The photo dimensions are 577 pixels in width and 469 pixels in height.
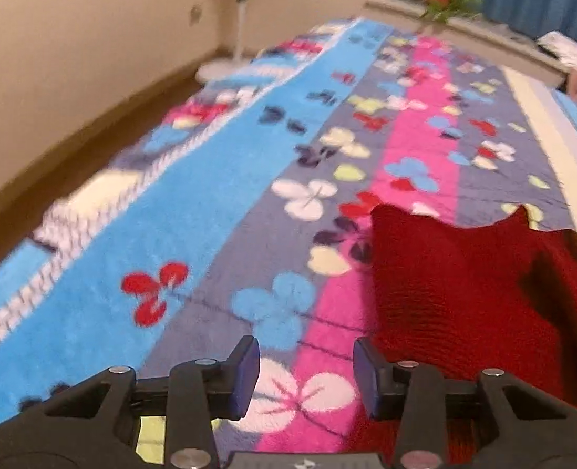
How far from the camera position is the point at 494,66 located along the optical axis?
3.735 ft

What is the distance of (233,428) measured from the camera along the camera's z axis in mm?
232

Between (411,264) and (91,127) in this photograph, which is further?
(91,127)

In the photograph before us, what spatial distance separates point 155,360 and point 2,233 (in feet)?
3.563

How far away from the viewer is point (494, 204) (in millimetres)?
480

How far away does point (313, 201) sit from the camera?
1.393 feet

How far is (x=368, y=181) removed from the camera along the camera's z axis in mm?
473

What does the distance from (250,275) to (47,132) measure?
1.206m

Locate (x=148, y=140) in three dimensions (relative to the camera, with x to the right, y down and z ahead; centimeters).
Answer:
(-18.4, -12.5, 48.3)

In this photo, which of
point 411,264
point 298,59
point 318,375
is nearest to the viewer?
point 318,375

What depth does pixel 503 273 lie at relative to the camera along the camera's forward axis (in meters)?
0.348

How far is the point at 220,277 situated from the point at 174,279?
3.9 centimetres

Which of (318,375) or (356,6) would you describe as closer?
(318,375)

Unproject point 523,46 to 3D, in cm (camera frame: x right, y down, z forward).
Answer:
(115.3, -96.0, 153.4)

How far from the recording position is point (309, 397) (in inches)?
10.12

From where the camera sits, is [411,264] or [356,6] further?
[356,6]

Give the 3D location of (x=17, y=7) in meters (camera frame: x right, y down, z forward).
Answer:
(-0.797, -0.668, 0.791)

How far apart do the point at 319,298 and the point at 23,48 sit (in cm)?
119.1

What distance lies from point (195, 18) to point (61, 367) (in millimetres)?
1865

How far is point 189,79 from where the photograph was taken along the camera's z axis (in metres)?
1.821

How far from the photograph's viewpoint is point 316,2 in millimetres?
1690

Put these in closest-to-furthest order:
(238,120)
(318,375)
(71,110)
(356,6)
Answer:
(318,375) → (238,120) → (71,110) → (356,6)

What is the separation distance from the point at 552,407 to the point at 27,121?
4.563 feet
